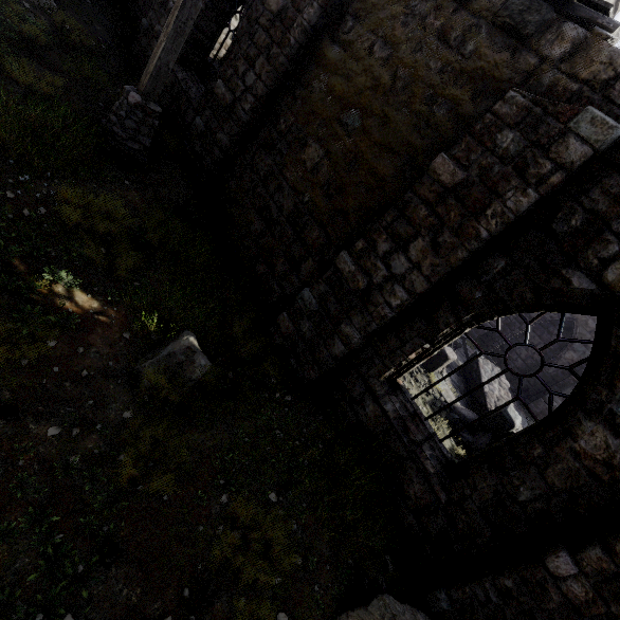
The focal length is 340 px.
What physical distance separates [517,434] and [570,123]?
390 centimetres

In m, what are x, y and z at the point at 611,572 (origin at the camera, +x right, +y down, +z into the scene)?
(3.11, 2.71, 3.50)

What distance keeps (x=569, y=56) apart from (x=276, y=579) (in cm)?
702

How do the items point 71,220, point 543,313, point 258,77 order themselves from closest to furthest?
point 543,313 → point 71,220 → point 258,77

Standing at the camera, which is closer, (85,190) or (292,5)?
(85,190)

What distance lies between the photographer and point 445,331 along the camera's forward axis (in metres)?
4.95

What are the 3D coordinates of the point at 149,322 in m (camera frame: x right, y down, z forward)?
(-2.50, 0.18, 5.37)

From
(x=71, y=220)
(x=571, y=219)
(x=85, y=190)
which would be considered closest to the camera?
(x=571, y=219)

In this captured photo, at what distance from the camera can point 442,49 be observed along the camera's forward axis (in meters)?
4.96

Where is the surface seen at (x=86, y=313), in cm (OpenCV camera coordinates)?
(-309, 4, 477)

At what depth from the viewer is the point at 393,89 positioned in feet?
17.7

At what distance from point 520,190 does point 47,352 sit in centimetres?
607

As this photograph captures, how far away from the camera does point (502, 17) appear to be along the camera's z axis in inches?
174

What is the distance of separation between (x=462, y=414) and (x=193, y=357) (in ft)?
25.0

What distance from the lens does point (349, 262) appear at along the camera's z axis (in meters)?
5.44

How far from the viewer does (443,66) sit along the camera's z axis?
4.93m

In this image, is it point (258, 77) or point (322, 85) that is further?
point (258, 77)

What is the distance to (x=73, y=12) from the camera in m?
8.75

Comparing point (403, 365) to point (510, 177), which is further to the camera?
point (403, 365)

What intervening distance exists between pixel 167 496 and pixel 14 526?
4.20 feet

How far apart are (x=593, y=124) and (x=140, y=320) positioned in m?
6.38

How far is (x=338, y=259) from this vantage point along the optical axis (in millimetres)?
5584

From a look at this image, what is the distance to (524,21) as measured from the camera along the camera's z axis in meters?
4.26
